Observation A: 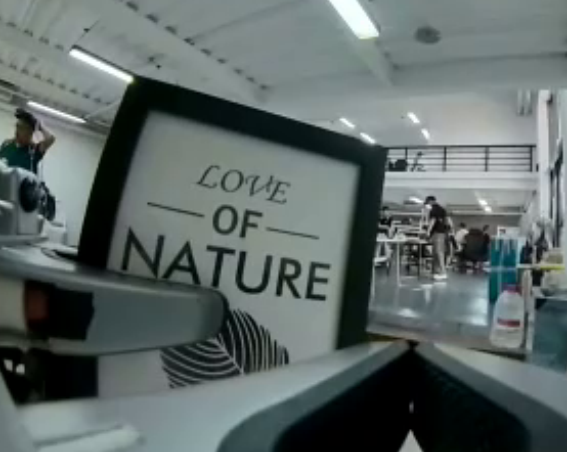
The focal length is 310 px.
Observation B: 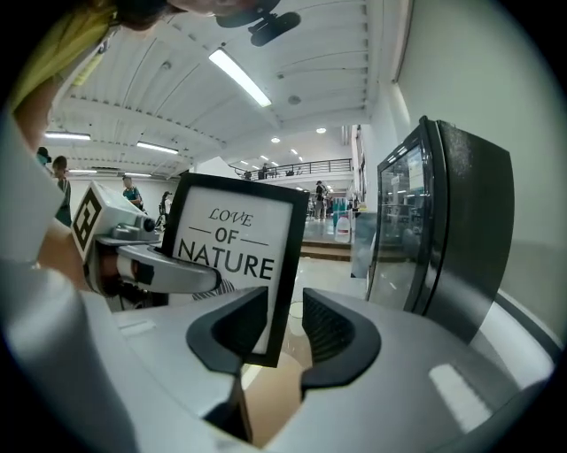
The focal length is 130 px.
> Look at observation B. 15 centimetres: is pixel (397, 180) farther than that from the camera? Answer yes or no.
yes
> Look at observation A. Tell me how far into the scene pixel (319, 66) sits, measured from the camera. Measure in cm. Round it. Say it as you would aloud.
three hundred thirty-five centimetres
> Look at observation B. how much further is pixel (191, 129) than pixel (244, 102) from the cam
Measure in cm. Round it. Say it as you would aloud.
fifty-seven centimetres
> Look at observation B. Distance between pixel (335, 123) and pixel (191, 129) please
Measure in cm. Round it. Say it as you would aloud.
three hundred forty-four centimetres
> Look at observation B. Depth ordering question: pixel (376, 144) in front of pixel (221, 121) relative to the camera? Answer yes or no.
yes
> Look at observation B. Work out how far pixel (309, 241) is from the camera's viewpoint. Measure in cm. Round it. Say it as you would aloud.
two hundred fifty-two centimetres
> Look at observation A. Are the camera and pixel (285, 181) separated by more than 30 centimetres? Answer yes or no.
no
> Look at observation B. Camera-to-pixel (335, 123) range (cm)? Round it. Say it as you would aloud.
two hundred thirty-three centimetres
